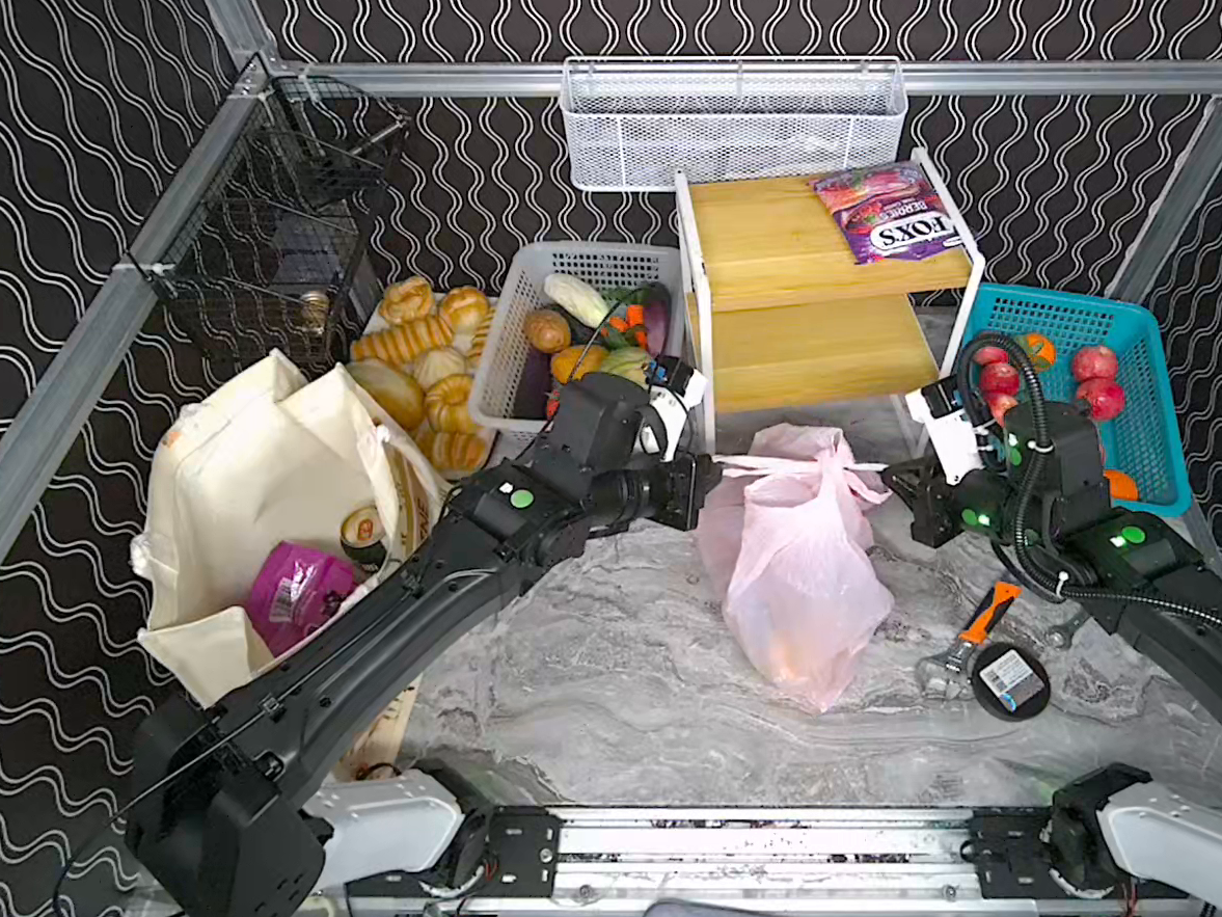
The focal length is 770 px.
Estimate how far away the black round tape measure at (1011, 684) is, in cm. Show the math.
Opposite edges: (1011, 645), (1011, 722)
True span ≈ 8.0 cm
Apparent span = 722 − 645 = 77 px
Distance = focal length × true span / apparent span = 770 × 8.0 / 77 = 80.0 cm
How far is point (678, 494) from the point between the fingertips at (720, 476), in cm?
10.5
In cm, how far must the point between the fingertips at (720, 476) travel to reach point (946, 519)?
21.6
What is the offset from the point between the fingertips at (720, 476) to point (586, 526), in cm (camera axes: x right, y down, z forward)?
-10.3, 1.6, -19.2
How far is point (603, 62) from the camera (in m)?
0.963
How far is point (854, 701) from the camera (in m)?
0.860
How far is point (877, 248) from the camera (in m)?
0.798
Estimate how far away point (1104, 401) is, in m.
1.057
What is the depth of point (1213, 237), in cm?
103.5
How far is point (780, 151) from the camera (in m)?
0.973
